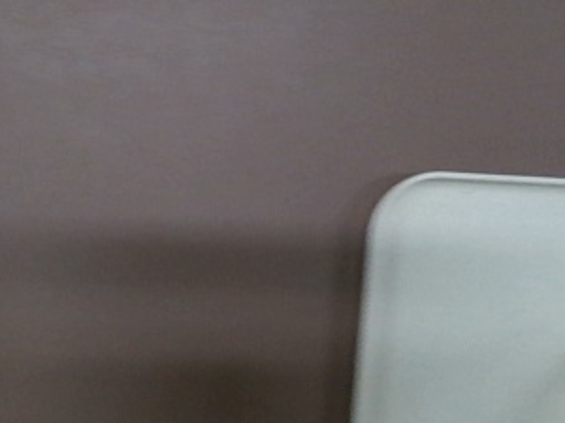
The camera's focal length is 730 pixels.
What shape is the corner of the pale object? Smoothly rounded
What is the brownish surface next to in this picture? The brownish surface is next to a pale, whitish object with a thin raised rim.
quick q: the tray seen at (x=468, y=361) under 20 cm from the cam? Yes or no? No
In this picture, how far from the camera is the spot at (x=151, y=123), in cm? No need to be exact. Just the number. 37
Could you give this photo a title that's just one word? Corner
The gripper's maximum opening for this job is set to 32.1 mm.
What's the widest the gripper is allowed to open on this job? The gripper may open to at most 32.1 mm.
